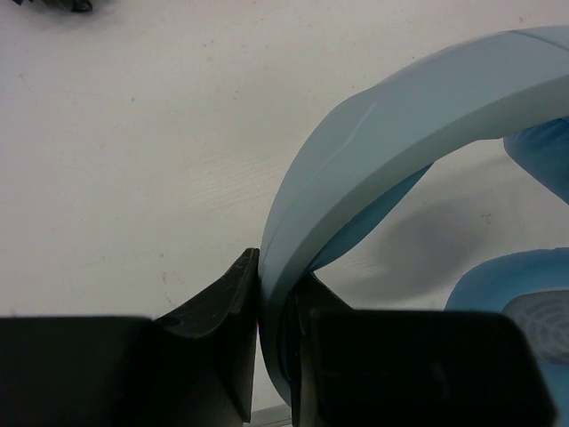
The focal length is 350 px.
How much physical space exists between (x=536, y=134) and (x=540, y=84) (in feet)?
0.180

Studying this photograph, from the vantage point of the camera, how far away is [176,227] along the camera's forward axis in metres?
0.332

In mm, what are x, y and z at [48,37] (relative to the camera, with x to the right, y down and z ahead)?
(-237, -179, 340)

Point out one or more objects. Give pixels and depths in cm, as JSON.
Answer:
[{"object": "light-blue headband", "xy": [400, 107], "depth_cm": 7.8}]

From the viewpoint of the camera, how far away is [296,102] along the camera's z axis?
31.5 cm

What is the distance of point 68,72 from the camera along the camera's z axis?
1.113 feet

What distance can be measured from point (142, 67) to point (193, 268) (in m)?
0.199

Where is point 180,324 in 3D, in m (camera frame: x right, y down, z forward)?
(-0.022, 0.022, 0.071)

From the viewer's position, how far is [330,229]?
0.086 meters

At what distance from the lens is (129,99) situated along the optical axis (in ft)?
1.093

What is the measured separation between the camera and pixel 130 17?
330 millimetres

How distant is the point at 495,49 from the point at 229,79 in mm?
282

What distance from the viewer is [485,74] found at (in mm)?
71

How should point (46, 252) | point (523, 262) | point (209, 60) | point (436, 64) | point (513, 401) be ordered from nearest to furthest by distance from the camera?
point (513, 401) → point (436, 64) → point (523, 262) → point (209, 60) → point (46, 252)

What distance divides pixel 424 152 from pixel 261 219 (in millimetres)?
254

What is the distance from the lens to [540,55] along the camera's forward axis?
6.9 centimetres

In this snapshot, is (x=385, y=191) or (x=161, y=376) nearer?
(x=161, y=376)

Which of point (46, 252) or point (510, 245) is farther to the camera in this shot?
point (46, 252)
